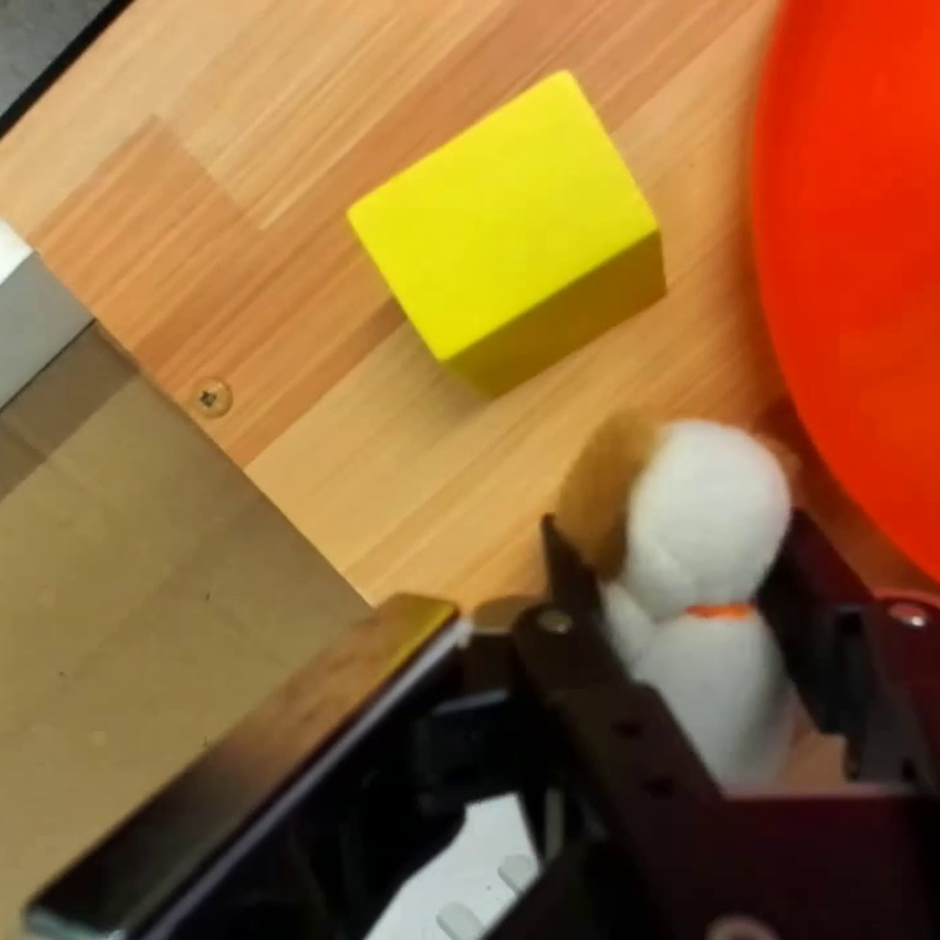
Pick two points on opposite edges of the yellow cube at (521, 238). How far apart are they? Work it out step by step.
Physical size ≈ 4.1 cm
Opposite edges: (404, 312), (630, 171)
Size in pixels = √((630 − 404)² + (312 − 171)²) = 266 px
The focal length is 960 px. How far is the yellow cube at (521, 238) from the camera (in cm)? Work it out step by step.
Depth = focal length × physical size / size in pixels = 960 × 4.1 / 266 = 14.8 cm
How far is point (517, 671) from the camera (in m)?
0.12
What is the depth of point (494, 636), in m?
0.13
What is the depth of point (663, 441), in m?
0.15
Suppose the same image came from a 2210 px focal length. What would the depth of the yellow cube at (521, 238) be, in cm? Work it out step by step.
Depth = focal length × physical size / size in pixels = 2210 × 4.1 / 266 = 34.1 cm
